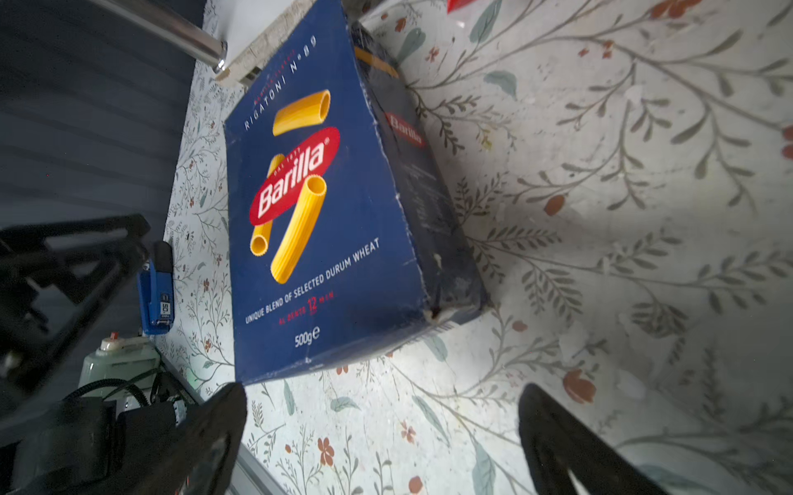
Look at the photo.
Question: Would the blue stapler have to move rightward in the picture to reach its centre? Answer in JSON.
Answer: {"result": "yes"}

Question: Measuring sideways from the blue stapler, which edge of the frame, left or right, could a ruler reach in the shortest distance? Answer in JSON.
Answer: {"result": "left"}

